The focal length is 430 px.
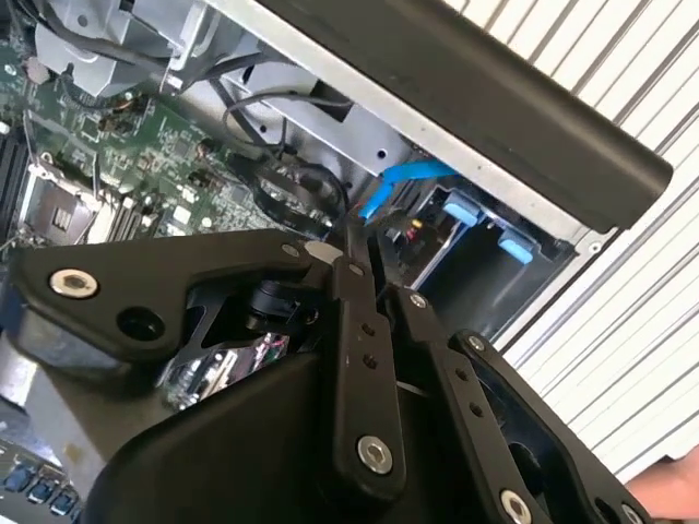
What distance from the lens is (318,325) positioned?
4.10 inches

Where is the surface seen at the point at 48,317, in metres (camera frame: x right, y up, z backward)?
(-0.044, -0.008, -0.063)

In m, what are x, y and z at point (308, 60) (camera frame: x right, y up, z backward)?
(-0.016, 0.080, -0.174)

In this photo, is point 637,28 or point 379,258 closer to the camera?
point 379,258

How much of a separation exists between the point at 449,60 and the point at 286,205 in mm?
210

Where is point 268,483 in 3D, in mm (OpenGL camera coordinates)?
(-11, -32, -62)

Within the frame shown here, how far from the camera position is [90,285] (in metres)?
0.071

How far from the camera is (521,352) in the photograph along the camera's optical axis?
1.292 feet

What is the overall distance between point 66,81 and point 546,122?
14.24 inches

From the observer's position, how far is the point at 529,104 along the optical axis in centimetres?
16.8

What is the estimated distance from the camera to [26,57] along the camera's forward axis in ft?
1.111

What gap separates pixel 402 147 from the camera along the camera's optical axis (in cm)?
24.7

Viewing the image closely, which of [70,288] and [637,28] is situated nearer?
[70,288]

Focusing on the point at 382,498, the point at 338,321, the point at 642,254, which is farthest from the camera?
the point at 642,254

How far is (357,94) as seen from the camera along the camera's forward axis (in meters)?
0.175

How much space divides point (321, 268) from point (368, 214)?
0.149 metres

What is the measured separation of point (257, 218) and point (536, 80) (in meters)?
0.248

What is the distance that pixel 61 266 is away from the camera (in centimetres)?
7.2

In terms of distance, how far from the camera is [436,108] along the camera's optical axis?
0.172 metres

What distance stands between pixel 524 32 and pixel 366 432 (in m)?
0.315

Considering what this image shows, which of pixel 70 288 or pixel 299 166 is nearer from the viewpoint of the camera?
pixel 70 288

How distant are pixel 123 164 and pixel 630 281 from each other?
1.420 ft

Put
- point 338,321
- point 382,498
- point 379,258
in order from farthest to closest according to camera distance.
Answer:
point 379,258, point 338,321, point 382,498
